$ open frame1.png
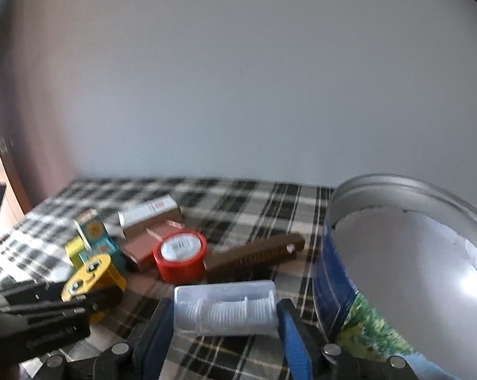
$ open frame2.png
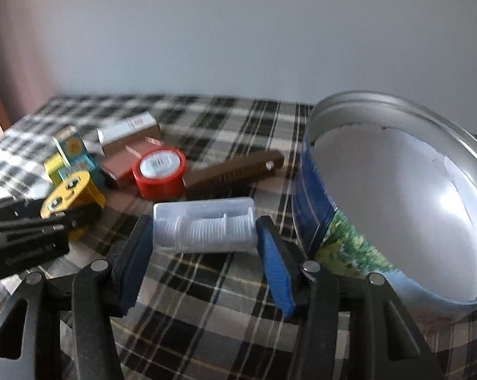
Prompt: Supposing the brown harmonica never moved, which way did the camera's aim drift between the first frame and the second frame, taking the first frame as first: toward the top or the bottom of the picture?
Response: the bottom

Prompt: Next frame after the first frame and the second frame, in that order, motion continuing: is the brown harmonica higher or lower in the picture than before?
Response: higher

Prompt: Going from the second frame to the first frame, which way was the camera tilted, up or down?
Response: up

